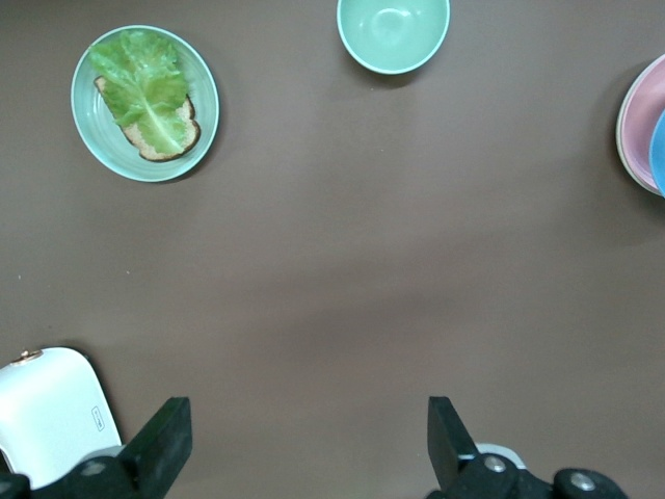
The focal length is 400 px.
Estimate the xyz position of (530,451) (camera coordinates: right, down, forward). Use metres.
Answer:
(0.311, 0.316, 0.638)

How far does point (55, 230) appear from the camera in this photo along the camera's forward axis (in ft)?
1.958

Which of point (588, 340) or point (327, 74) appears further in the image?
point (588, 340)

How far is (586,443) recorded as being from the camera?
63.2cm

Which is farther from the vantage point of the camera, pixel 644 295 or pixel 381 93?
pixel 644 295

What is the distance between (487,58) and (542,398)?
19.96 inches

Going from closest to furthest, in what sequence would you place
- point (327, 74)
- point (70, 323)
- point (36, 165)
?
point (327, 74) → point (36, 165) → point (70, 323)

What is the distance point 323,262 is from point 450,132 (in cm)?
25.4

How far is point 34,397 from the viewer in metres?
0.522

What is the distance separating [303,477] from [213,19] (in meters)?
0.704

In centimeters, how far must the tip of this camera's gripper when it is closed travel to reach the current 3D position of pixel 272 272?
44.1

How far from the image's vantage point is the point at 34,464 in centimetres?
50.4

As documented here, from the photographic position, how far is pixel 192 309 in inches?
24.08

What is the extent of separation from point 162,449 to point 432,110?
20.79 inches

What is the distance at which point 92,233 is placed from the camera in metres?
0.596

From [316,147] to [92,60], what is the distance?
308mm

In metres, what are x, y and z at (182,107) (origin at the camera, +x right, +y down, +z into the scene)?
(-0.210, -0.200, 0.547)

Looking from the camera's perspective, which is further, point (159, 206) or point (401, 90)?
point (159, 206)

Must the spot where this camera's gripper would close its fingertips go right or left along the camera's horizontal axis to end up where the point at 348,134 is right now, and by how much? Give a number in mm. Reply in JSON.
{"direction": "right", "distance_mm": 28}

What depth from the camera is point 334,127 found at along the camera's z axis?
1.824 feet

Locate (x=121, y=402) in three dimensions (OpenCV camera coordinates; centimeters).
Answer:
(-34.7, 24.1, 64.6)

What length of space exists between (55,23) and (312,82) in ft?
1.176

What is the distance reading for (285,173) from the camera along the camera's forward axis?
0.569 meters

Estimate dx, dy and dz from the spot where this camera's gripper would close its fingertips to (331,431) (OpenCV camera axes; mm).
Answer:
(4, 222, 478)

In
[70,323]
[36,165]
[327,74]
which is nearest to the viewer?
[327,74]

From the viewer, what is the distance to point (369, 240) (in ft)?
1.910

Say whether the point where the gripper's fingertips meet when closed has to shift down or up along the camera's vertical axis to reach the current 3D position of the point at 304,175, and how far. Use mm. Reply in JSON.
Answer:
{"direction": "up", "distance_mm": 173}
